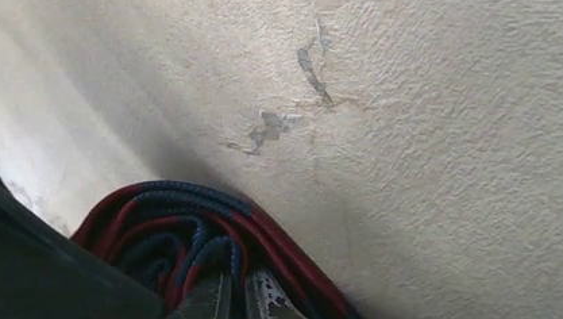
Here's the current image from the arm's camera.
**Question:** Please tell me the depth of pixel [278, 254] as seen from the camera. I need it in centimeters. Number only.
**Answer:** 14.0

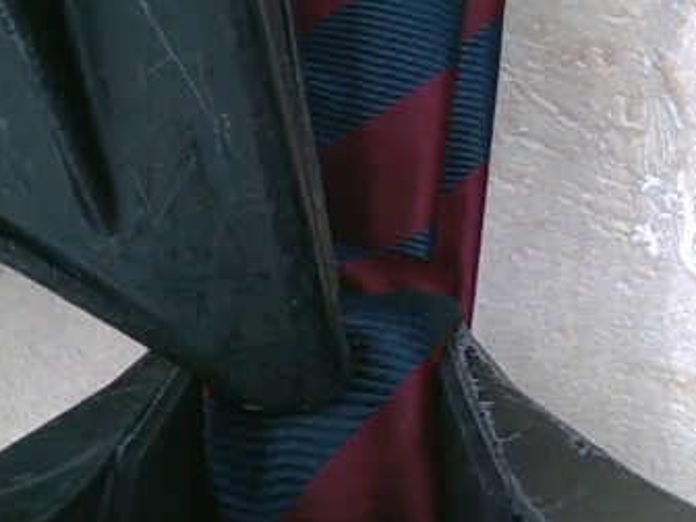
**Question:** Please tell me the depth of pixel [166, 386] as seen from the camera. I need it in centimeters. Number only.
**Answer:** 11.0

